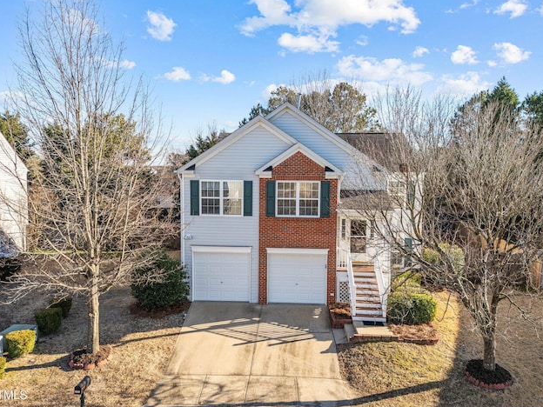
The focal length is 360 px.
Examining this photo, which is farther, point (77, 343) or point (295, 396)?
point (77, 343)

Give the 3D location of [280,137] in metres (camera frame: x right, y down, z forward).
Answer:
(0.38, -2.69, 14.59)

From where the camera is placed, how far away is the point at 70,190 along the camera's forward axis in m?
9.63

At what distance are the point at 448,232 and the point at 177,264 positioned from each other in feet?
32.4

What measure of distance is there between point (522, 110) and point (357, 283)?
18.2 meters

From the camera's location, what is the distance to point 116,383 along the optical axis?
9.32 meters

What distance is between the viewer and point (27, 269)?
56.2ft

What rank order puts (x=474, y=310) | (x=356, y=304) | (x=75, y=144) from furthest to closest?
1. (x=356, y=304)
2. (x=75, y=144)
3. (x=474, y=310)

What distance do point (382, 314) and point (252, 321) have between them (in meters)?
4.64

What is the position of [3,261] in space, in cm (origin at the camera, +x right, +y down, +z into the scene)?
(-1148, 247, 1530)

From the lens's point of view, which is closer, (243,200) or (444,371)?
(444,371)

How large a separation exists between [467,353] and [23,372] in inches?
498

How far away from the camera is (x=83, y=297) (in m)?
15.7

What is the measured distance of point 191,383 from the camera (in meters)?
9.39

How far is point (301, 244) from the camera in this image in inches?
568

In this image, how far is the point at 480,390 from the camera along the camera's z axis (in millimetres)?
8780

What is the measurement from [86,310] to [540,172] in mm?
16225

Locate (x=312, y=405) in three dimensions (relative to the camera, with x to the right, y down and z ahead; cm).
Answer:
(99, 483, 848)

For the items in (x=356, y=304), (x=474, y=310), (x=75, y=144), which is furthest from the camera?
(x=356, y=304)

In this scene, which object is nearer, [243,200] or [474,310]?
[474,310]

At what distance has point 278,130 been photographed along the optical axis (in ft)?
47.5

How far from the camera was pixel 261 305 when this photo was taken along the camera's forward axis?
14.6 m

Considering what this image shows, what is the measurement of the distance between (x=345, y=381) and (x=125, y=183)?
26.8ft
